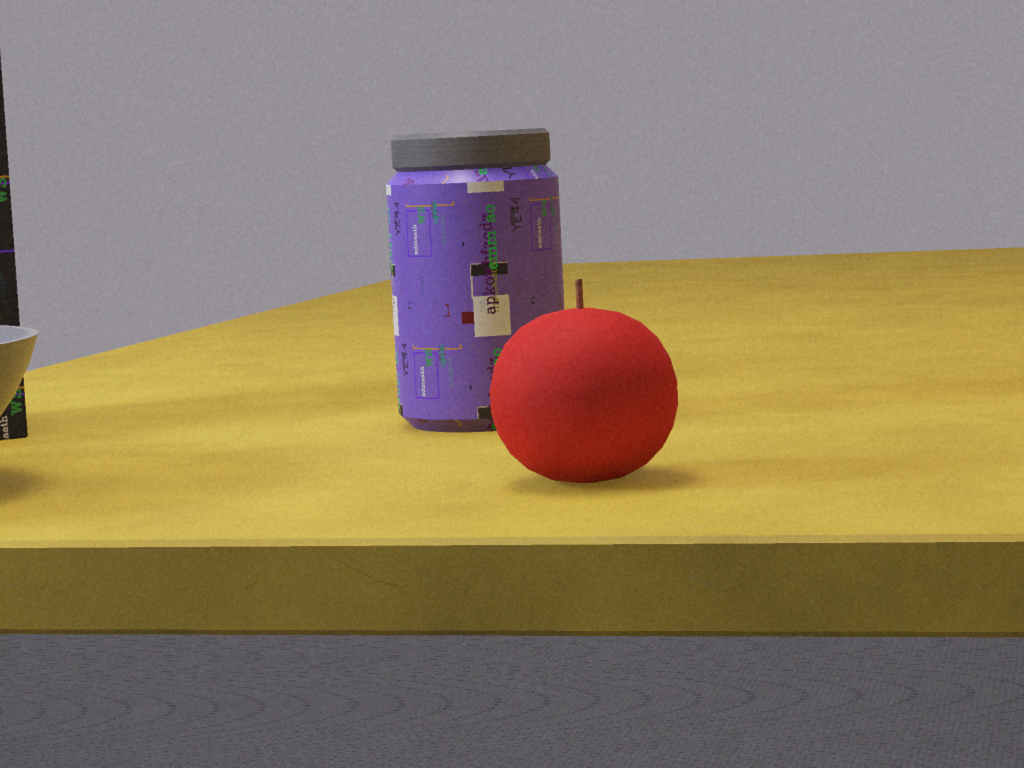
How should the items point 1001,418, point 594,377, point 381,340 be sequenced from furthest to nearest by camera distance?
point 381,340
point 1001,418
point 594,377

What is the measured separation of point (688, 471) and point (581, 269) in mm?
1198

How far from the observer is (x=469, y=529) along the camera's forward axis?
730mm

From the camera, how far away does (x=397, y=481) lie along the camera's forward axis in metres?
0.838

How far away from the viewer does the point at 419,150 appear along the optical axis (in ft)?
3.135

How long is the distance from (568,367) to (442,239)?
18.3 centimetres

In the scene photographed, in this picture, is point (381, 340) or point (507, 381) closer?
point (507, 381)

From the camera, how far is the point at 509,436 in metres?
0.799

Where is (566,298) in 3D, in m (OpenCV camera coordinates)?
(0.039, -0.060, 1.688)

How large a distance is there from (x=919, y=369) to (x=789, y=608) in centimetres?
44.2

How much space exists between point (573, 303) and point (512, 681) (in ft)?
8.570

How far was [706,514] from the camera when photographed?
736 mm

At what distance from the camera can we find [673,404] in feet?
2.629

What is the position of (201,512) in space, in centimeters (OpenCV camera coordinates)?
(-10.3, 4.3, 79.0)

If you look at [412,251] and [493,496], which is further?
[412,251]

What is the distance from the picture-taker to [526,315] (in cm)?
95.9

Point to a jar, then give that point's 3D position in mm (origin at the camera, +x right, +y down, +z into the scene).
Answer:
[468, 264], at (-17, -48, 951)

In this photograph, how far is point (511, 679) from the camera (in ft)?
13.778
